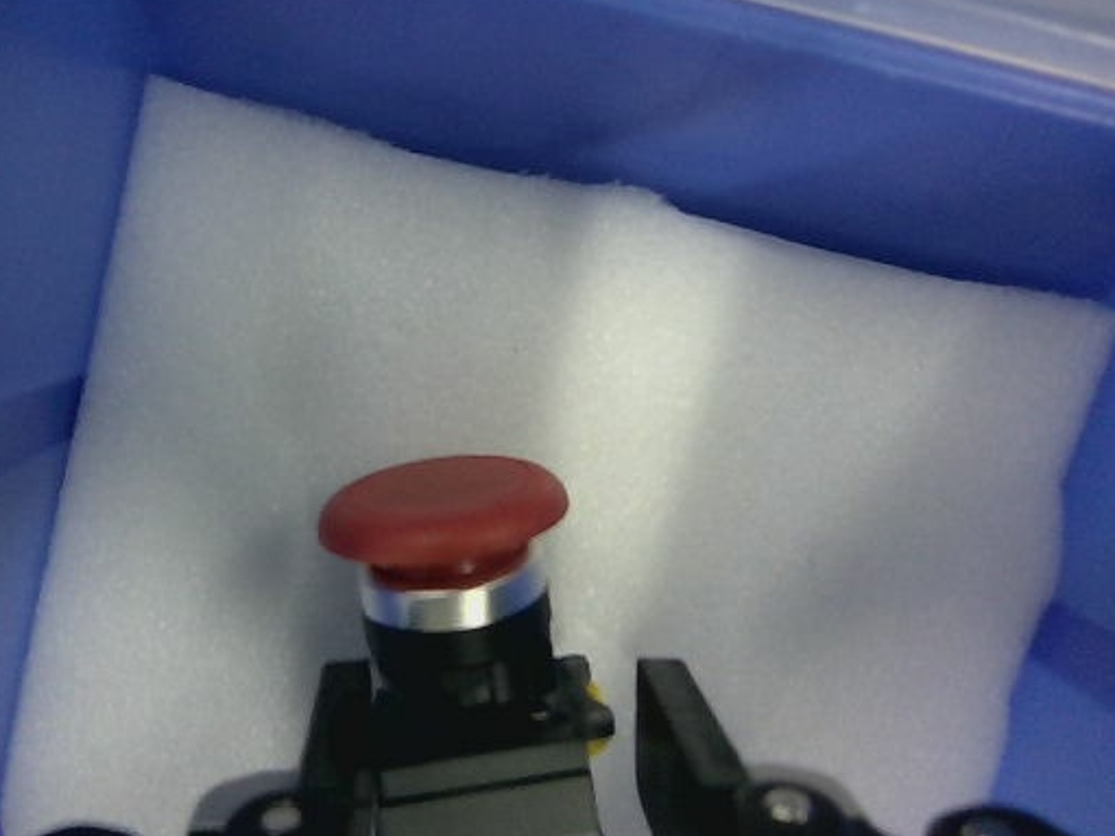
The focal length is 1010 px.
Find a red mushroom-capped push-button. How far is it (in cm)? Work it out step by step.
Position in the image: (446, 505)
Edge pixels: (319, 533), (564, 514)
Span in pixels = sqrt((564 - 319)^2 + (533 - 514)^2) = 246 px
True span: about 3.7 cm
Depth = focal length * true span / span in pixels = 1010 * 3.7 / 246 = 15.2 cm
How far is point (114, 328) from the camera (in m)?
0.175
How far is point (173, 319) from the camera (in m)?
0.174
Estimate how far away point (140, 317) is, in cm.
17.4
